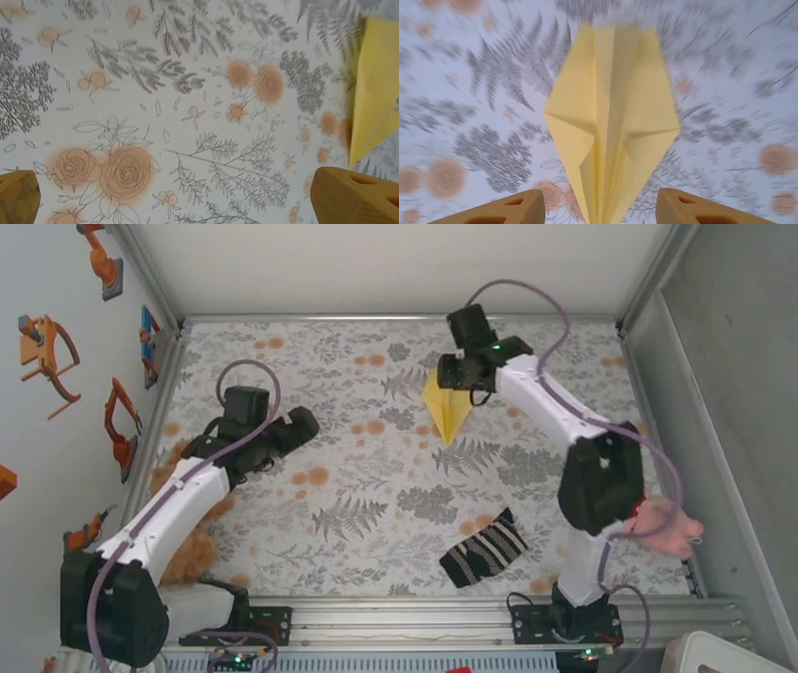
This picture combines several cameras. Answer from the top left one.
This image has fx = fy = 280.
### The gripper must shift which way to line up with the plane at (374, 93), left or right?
Right

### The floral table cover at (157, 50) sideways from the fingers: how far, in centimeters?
Left 1.3 centimeters

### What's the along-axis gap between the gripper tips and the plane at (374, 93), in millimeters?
239 millimeters

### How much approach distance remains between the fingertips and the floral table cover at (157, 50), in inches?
6.3 inches

